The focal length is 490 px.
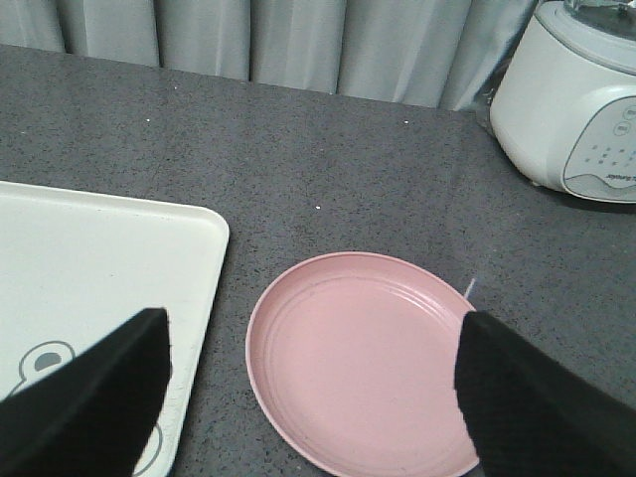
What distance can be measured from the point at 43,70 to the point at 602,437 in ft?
2.451

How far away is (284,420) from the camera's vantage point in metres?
0.333

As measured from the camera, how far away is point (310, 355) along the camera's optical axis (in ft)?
1.254

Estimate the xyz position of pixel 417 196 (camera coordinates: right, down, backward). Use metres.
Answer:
(0.116, -0.031, -0.567)

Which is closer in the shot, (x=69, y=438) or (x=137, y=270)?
(x=69, y=438)

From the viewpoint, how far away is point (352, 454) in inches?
12.94

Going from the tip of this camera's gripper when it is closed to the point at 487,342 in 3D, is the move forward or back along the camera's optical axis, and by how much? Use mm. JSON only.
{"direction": "back", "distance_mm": 18}

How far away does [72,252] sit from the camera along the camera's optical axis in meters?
0.426

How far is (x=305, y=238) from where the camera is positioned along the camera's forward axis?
487 millimetres

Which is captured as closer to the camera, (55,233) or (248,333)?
(248,333)

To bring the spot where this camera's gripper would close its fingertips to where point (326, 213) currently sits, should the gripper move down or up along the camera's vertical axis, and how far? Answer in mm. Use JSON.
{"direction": "up", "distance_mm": 40}

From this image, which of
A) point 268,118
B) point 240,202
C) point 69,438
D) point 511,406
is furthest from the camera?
point 268,118

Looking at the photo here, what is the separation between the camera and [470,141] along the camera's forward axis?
0.677 meters

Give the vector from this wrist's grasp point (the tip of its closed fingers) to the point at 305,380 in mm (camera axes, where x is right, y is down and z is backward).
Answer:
(-9, 87, -247)

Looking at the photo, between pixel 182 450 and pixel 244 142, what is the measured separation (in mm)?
370

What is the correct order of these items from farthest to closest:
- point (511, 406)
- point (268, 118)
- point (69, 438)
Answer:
point (268, 118) > point (511, 406) > point (69, 438)

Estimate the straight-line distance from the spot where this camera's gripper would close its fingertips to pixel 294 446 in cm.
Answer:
21.7

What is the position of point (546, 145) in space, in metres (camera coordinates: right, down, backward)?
(0.258, -0.087, -0.559)

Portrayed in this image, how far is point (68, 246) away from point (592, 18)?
0.584 metres

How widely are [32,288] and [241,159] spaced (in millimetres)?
258

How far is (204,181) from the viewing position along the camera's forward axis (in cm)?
53.0

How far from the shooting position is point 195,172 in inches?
21.27

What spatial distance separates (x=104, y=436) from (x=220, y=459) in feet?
0.875

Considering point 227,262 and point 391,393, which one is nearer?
point 391,393

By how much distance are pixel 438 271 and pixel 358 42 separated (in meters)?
0.372

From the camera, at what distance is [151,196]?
19.71 inches

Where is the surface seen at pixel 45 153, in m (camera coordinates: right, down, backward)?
(-0.289, -0.074, -0.528)
